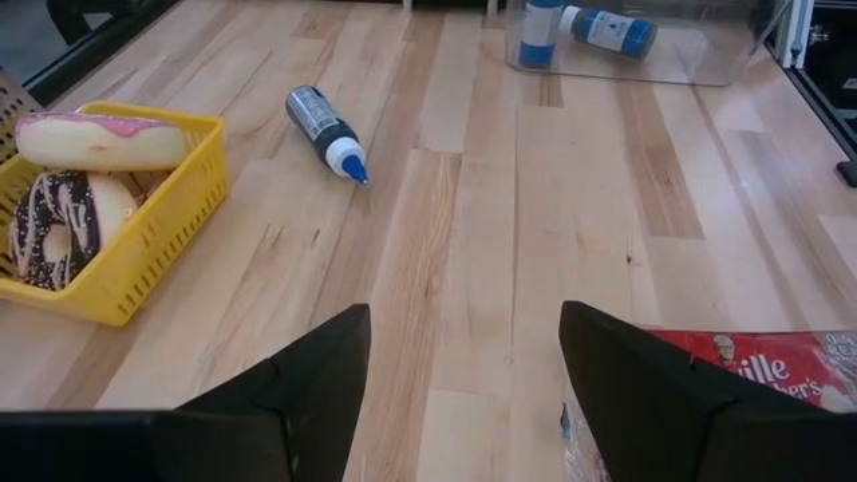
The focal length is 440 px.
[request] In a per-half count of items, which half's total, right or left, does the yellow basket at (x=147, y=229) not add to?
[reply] Right
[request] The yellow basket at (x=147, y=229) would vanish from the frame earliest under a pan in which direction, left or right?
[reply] Right
